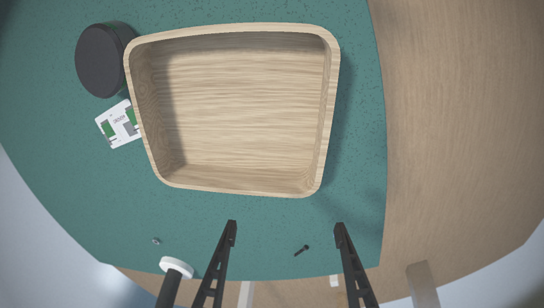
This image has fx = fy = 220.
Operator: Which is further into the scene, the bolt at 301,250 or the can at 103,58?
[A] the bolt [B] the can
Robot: [A] the bolt
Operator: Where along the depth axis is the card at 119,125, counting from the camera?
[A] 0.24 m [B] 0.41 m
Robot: [A] 0.24 m
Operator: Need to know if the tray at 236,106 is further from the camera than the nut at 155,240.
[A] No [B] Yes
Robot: [A] No
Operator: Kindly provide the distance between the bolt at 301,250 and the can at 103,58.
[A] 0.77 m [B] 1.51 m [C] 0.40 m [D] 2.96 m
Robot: [C] 0.40 m
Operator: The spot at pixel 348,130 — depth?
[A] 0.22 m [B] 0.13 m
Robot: [A] 0.22 m
